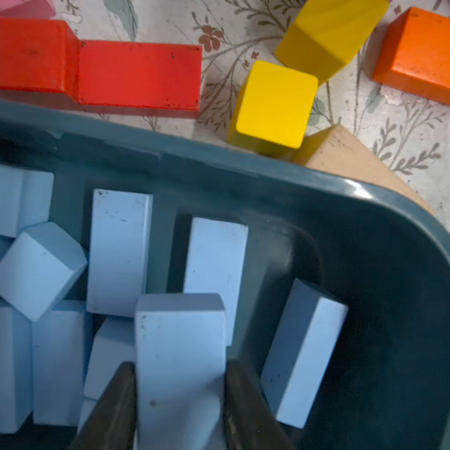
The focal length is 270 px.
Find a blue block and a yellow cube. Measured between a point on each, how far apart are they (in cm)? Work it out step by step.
Blue block: at (314, 315), depth ≈ 12.8 cm
Yellow cube: at (341, 14), depth ≈ 11.5 cm
Offset across the image ≈ 12.4 cm
Depth offset = 12.8 − 11.5 = 1.3 cm
Distance = √(offset across the image² + depth offset²) = √(12.4² + 1.3²) = 12.5 cm
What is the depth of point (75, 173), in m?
0.143
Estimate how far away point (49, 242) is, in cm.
12.9
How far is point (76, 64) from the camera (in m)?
0.125
